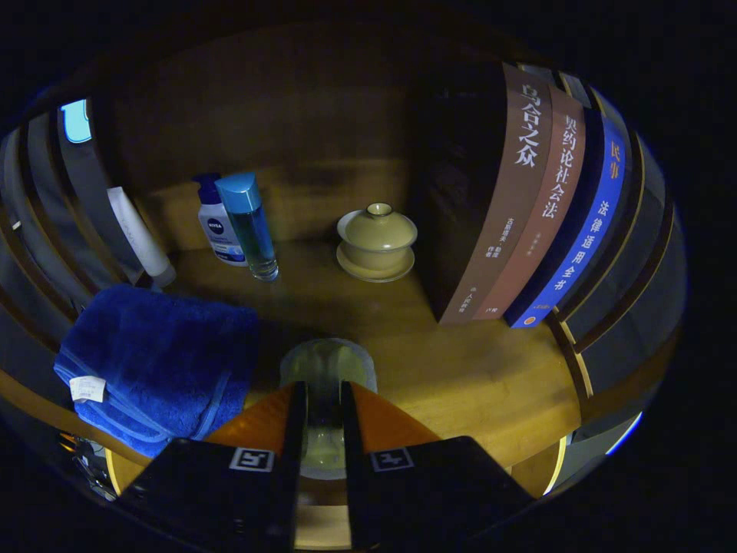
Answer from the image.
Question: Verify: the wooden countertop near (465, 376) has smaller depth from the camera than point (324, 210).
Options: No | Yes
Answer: Yes

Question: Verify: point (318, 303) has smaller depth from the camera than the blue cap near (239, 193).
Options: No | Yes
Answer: No

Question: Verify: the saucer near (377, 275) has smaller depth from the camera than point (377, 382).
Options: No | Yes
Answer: No

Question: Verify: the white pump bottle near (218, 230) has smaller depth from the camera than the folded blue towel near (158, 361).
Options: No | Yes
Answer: No

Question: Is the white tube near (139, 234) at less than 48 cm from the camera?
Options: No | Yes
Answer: Yes

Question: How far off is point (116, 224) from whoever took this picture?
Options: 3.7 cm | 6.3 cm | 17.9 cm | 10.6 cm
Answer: 17.9 cm

